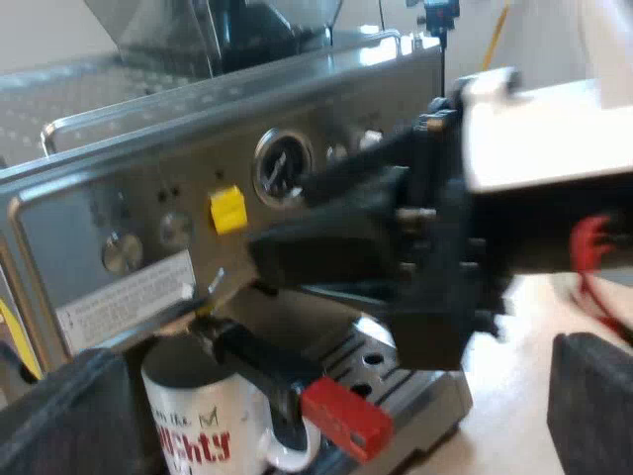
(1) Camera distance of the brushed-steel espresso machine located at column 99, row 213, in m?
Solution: Roughly 0.269 meters from the viewpoint.
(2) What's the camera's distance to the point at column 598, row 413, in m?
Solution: Approximately 0.101 meters.
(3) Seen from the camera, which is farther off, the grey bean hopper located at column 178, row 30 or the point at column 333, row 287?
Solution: I'd go with the grey bean hopper located at column 178, row 30.
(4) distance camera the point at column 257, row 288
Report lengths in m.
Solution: The camera is 0.470 meters from the point at column 257, row 288.
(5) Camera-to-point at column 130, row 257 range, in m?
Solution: About 0.286 meters.
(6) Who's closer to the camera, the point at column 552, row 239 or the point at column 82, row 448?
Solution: The point at column 82, row 448 sits closer.
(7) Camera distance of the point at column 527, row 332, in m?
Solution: 0.647 meters from the camera.
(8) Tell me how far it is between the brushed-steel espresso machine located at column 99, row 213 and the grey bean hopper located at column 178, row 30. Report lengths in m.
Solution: Roughly 0.179 meters in a straight line.
